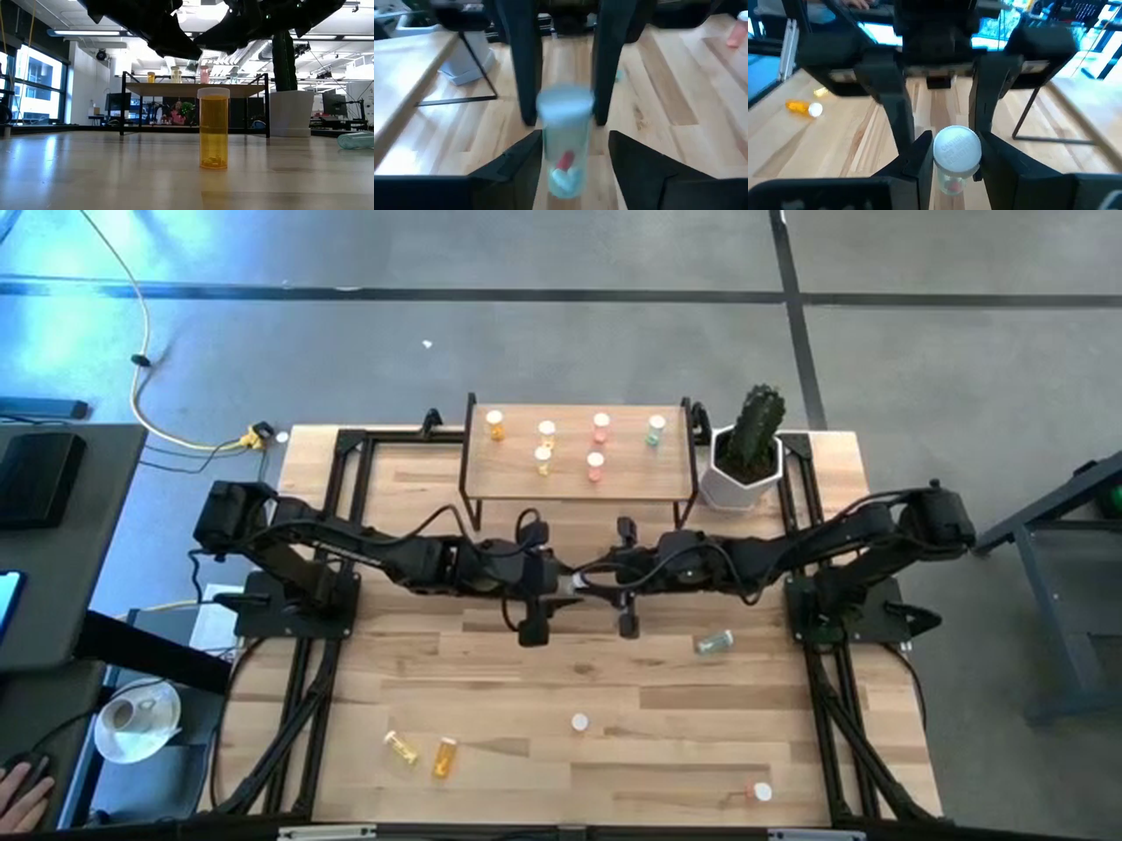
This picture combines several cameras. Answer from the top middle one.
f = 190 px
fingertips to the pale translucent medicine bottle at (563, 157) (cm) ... 1.5
